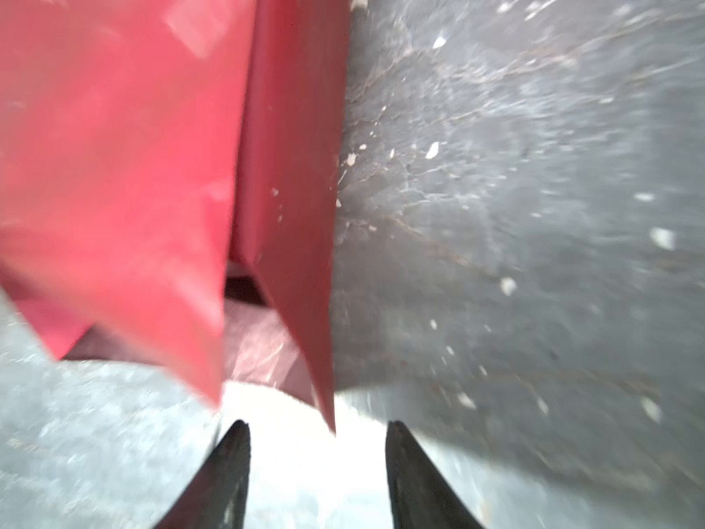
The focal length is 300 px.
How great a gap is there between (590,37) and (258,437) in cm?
21.9

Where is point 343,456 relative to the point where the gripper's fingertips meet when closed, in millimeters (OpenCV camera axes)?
(7, 34, 47)

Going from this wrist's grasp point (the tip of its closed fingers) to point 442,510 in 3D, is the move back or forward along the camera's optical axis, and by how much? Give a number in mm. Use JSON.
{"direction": "back", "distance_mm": 31}

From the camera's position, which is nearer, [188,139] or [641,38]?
[188,139]

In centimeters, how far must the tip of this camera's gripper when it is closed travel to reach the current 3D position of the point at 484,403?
7.4

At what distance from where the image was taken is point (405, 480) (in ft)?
0.26

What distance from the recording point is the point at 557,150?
12.7cm

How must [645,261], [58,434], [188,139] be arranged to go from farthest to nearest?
[58,434], [645,261], [188,139]

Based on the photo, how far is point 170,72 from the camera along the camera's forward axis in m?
0.07

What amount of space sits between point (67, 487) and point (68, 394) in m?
0.06

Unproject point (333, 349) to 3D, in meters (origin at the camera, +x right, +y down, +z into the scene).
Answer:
(-0.010, 0.039, 0.143)

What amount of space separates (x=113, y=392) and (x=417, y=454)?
0.647 ft

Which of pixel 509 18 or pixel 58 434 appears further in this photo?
pixel 58 434

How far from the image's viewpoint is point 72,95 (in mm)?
84

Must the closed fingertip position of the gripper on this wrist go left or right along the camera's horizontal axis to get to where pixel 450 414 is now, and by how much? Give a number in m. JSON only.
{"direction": "right", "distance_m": 0.053}

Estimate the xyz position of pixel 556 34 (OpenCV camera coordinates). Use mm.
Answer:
(80, -85, 128)

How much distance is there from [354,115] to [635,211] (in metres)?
0.12

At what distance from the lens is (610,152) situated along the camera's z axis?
12.3 cm

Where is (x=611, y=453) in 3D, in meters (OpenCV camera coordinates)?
(0.093, 0.064, 0.119)

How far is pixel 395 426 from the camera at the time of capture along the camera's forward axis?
93mm

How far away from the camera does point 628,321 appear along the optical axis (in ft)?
0.39

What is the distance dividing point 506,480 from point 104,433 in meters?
0.23

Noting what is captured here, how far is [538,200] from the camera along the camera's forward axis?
127mm

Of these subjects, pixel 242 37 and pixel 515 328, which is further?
pixel 515 328

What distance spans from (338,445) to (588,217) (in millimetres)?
138

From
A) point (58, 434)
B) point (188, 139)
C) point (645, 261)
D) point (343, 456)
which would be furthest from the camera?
point (58, 434)

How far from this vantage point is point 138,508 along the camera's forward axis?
0.546ft
